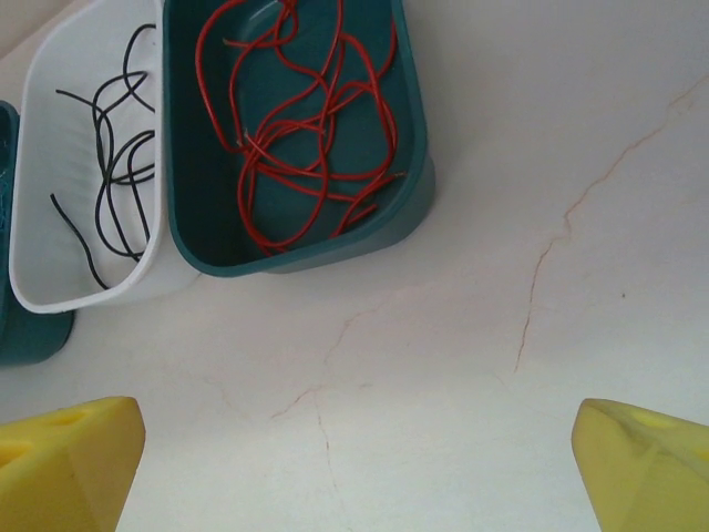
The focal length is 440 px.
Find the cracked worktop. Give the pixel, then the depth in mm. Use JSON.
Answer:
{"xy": [499, 334], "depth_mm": 236}

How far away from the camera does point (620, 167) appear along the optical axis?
22.3 cm

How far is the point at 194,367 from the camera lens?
1.057 ft

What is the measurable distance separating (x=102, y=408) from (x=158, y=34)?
0.981 feet

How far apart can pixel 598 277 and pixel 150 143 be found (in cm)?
36.0

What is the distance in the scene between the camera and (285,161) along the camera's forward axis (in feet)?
1.03

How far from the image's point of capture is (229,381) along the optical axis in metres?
0.31

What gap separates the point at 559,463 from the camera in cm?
21.3

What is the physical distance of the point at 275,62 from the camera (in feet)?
1.09

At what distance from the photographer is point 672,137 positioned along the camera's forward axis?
0.707 ft

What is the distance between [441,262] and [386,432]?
0.10 metres

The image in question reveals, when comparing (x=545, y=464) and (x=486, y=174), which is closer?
(x=545, y=464)

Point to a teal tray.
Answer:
[412, 133]

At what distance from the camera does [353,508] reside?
254 millimetres

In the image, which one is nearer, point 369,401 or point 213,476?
point 369,401

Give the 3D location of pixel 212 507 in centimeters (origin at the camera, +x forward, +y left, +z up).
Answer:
(29.6, 9.6, -16.5)

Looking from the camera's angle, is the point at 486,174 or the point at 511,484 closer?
the point at 511,484

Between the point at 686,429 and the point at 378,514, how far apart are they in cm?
21.0

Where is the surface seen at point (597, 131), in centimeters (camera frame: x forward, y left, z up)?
(23.1, -13.1, 7.2)
